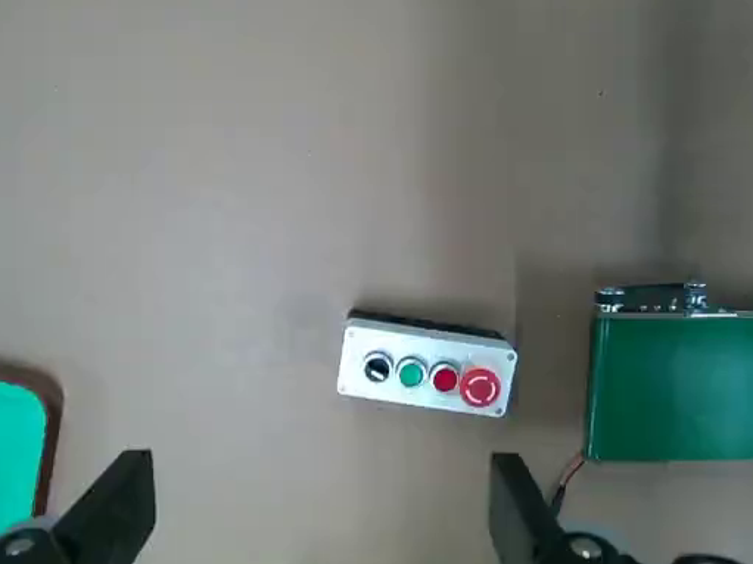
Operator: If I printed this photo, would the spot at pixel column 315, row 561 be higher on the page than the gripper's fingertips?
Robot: no
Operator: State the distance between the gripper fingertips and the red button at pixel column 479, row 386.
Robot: around 41.1 centimeters
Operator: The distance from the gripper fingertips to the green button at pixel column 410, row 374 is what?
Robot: around 40.4 centimeters
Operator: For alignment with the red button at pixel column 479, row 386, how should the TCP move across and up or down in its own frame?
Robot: right by 11.9 centimeters, then down by 10.3 centimeters
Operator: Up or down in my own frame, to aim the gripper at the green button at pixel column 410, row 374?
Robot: down
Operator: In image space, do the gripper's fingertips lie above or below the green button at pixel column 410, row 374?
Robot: below
